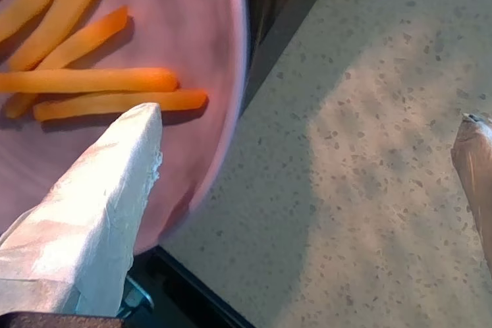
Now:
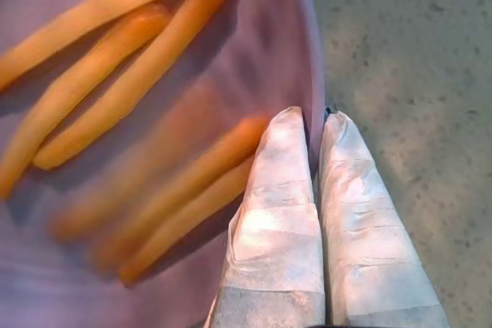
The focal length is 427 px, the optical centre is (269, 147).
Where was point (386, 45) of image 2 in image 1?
[460, 41]
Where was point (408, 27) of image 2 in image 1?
[485, 23]
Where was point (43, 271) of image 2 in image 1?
hidden
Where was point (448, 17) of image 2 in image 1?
out of view
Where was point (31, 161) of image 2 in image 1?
hidden
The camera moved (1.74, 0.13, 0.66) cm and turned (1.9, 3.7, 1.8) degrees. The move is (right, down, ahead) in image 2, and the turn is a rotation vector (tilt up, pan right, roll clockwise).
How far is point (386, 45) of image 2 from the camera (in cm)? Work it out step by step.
Same point in image 1: (460, 41)
Lens distortion: small
With the camera's turn undone = (460, 41) rotated by (-1.9, -3.7, -1.8) degrees = (423, 53)
Disparity in x = 423 - 386 = 37 px
Pixels from centre = 423 - 269 = 154 px
Depth = (focal length · move right - pixels from centre · move ahead) / disparity = (427 · 1.74 - 154 · 0.66) / 37 = (742.98 - 101.64) / 37 = 641.34 / 37 = 17.3 cm
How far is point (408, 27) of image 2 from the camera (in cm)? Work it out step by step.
Same point in image 1: (485, 23)
Lens distortion: small
With the camera's turn undone = (485, 23) rotated by (-1.9, -3.7, -1.8) degrees = (446, 36)
Disparity in x = 446 - 408 = 38 px
Pixels from centre = 446 - 269 = 177 px
Depth = (focal length · move right - pixels from centre · move ahead) / disparity = (427 · 1.74 - 177 · 0.66) / 38 = (742.98 - 116.82) / 38 = 626.16 / 38 = 16.5 cm
